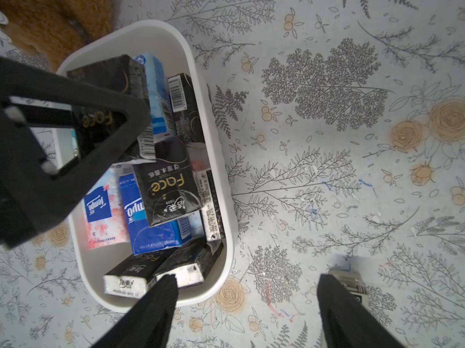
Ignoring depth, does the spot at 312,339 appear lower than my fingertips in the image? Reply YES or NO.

YES

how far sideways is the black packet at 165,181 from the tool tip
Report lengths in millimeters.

left by 69 millimeters

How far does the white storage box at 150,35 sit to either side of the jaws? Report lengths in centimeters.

left by 9.2 centimeters

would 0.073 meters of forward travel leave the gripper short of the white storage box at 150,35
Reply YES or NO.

YES

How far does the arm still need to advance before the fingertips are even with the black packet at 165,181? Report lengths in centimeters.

about 7.9 centimeters

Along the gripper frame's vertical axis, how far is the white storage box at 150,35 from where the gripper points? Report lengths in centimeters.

up by 11.4 centimeters

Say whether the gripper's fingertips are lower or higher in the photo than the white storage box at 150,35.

lower

